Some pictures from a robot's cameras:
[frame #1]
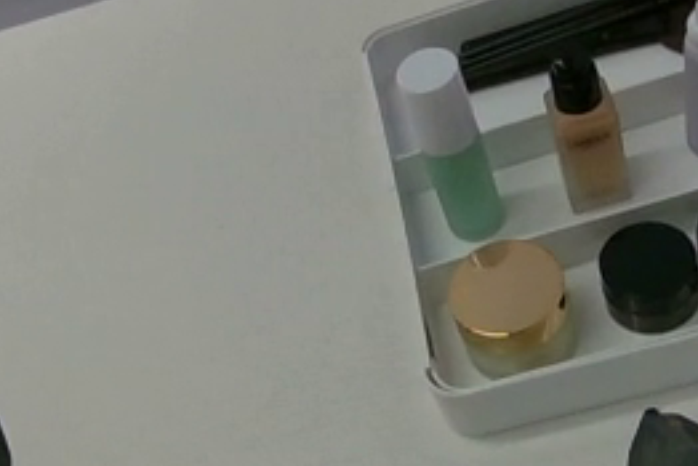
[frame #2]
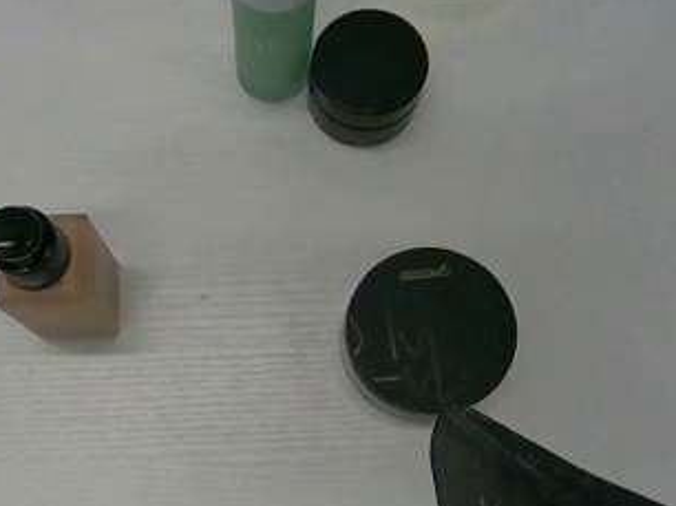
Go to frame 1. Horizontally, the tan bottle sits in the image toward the right.
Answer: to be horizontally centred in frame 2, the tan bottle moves right.
